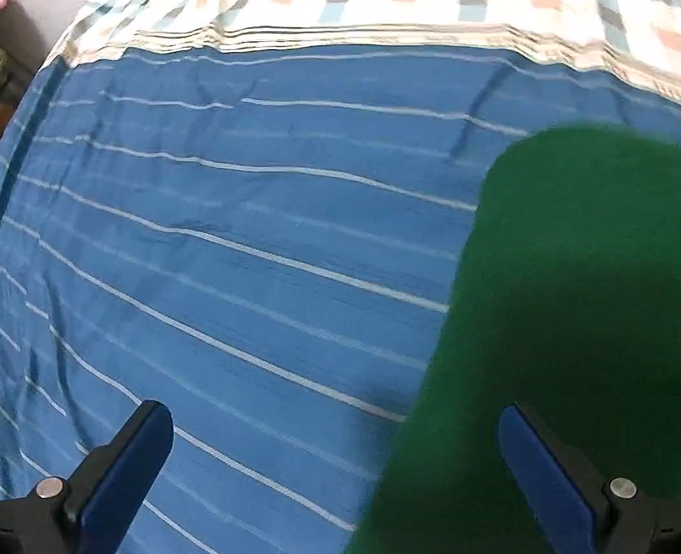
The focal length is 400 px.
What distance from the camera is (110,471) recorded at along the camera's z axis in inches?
2.67

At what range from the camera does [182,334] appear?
256 millimetres

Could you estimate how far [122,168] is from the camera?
33.6 centimetres

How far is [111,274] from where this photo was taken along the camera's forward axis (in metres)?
0.294

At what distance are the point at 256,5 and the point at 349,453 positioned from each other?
45.9 centimetres

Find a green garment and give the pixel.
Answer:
[621,333]

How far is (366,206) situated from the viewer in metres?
0.251

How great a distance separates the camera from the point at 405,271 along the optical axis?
0.750 feet

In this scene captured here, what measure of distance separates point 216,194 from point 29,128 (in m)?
0.442

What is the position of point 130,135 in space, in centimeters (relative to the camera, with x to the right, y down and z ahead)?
(-21.9, -15.0, 34.9)

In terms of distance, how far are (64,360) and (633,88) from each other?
1.778ft

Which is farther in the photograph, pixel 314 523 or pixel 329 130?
pixel 329 130

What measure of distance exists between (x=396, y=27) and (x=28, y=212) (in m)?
0.471

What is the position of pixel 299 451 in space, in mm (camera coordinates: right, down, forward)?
(-24, 100, 209)

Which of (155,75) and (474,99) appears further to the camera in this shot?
(155,75)

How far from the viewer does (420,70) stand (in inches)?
11.04

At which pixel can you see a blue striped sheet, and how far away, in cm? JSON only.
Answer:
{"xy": [202, 236], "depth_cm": 27.9}

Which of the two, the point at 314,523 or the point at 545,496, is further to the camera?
the point at 314,523

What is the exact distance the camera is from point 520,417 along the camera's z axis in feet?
0.309
